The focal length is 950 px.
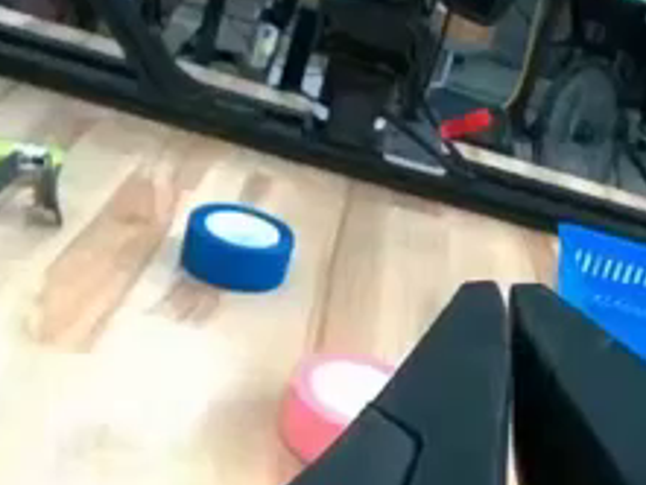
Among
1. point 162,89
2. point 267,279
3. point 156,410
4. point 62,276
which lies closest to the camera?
point 156,410

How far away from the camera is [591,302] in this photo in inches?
20.35

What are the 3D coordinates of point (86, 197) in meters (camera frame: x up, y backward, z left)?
(0.028, -0.587, 0.139)

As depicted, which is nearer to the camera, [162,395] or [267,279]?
[162,395]

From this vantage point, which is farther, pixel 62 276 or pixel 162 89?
pixel 162 89

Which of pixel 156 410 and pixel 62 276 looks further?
pixel 62 276

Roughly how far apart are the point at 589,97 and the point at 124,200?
10.922ft

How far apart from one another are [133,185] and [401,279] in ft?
0.591

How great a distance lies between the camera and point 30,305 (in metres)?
0.462

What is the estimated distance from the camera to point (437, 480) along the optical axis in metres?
0.064

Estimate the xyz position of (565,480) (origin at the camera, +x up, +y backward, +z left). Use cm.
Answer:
(-2.0, -8.0, -2.1)

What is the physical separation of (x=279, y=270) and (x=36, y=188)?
0.139m

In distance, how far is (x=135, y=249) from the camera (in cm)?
54.2

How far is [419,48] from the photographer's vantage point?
28.19 inches

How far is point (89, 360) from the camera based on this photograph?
436 millimetres

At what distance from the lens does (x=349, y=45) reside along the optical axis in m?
0.723

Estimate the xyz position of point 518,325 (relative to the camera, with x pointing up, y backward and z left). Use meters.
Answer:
(-0.008, -0.093, -0.019)

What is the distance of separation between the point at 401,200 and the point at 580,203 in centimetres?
17.1

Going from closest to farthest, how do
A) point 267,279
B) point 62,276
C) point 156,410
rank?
point 156,410
point 62,276
point 267,279

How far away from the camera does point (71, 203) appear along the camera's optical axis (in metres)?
0.573

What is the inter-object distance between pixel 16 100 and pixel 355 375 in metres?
0.383

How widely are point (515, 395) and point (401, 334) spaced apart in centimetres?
44.3

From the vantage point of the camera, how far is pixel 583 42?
374.7 cm
